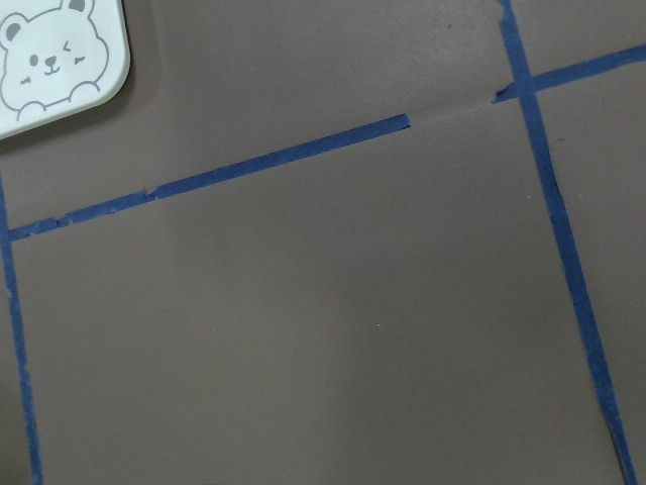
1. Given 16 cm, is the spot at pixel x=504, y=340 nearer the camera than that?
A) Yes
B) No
B
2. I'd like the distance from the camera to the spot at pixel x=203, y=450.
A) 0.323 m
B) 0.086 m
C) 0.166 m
A
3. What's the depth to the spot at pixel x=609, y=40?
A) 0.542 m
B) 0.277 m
B
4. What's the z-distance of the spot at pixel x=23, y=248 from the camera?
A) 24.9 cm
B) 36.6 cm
B
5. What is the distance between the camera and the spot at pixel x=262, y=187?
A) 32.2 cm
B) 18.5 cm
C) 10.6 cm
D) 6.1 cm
A
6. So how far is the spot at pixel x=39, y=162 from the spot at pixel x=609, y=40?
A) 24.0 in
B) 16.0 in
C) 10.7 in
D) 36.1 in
B
